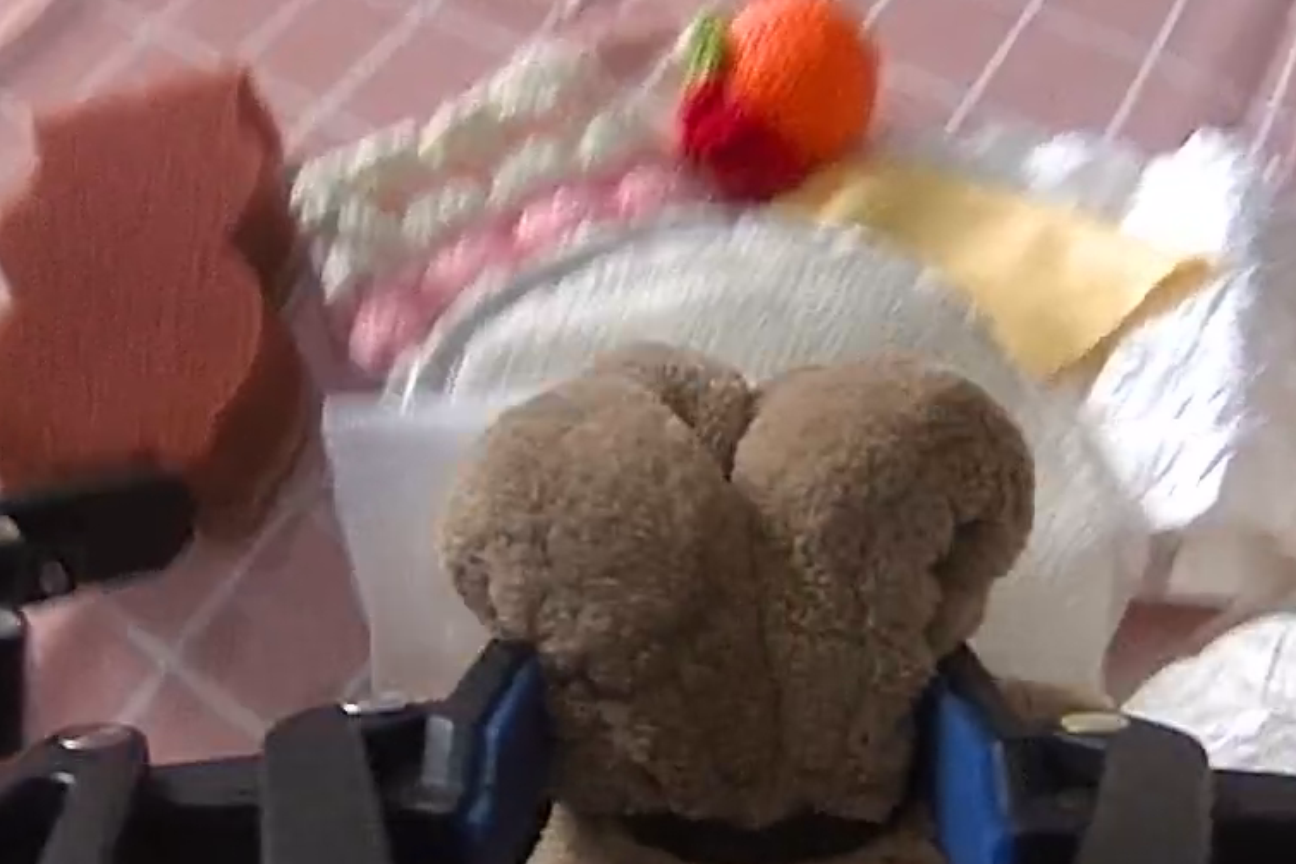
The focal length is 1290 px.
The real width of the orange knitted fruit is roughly 4.3 centimeters.
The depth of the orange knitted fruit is 30.3 centimeters.
